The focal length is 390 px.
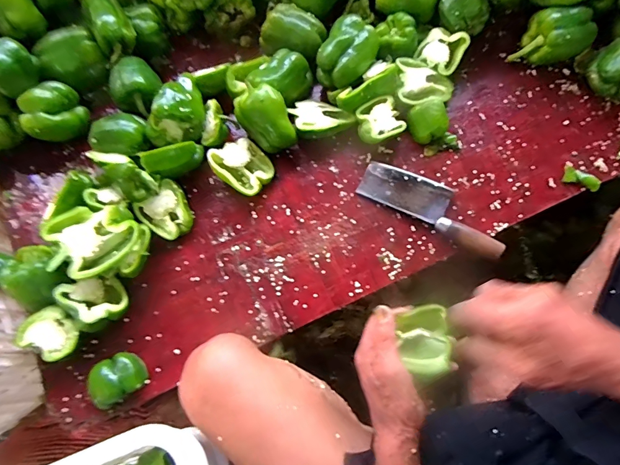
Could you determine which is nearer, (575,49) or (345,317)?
(575,49)

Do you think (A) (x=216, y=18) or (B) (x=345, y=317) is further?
(B) (x=345, y=317)

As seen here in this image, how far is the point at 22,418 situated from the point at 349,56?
0.874 metres

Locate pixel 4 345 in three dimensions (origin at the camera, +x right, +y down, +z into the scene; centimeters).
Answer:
(-41.4, 15.3, 54.0)

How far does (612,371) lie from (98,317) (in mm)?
553

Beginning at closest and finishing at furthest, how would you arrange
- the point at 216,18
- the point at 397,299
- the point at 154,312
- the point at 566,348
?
the point at 566,348, the point at 154,312, the point at 216,18, the point at 397,299

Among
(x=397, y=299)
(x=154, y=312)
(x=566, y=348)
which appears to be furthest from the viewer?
(x=397, y=299)

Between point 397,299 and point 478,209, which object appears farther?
point 397,299

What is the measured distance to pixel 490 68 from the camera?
25.30 inches

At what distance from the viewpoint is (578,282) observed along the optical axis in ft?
1.755

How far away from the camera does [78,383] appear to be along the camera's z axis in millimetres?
551

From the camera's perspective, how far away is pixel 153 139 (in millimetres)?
588

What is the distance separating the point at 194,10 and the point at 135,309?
1.608 ft

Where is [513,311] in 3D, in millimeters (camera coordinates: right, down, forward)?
(183, 71, 342)

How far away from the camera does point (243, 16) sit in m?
0.654

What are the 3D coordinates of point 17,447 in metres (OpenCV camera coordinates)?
(-0.508, 0.373, 0.690)

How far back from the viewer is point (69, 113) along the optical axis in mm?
613

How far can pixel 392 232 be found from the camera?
1.861 ft

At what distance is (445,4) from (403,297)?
1.715ft

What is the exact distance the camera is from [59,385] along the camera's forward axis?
55.0 centimetres

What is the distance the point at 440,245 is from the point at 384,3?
1.365ft

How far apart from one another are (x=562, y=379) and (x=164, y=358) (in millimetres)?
471

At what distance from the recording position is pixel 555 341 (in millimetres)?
326
